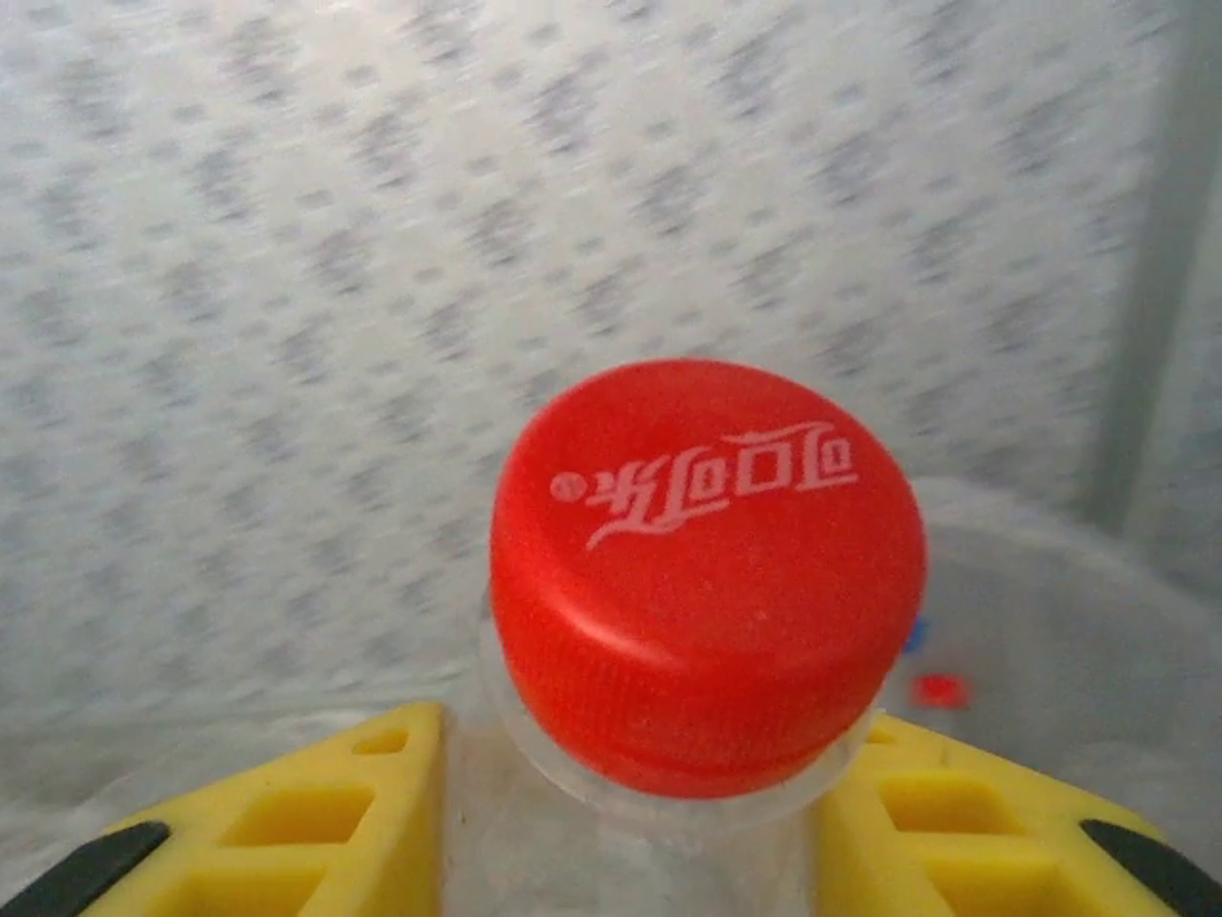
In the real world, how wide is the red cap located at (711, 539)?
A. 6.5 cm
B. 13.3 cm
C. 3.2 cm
C

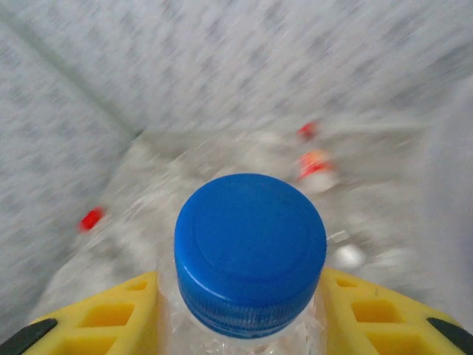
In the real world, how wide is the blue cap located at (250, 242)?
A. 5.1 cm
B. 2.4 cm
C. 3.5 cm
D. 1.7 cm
C

